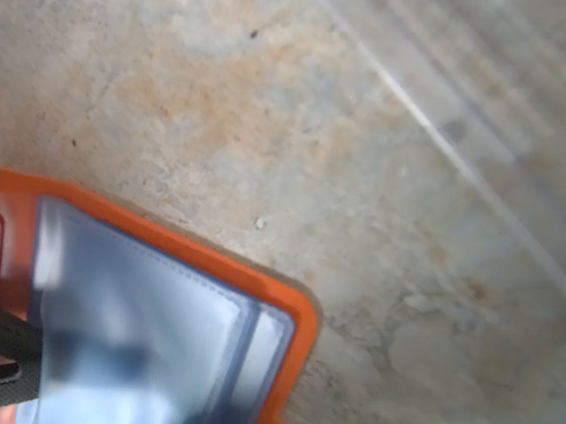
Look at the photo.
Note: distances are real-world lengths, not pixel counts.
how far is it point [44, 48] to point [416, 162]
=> 0.091m
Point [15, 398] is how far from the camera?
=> 0.085m
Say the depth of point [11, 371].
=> 0.084m
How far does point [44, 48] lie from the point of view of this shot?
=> 0.087m
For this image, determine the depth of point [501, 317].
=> 0.075m
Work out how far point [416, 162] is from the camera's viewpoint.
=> 0.075m
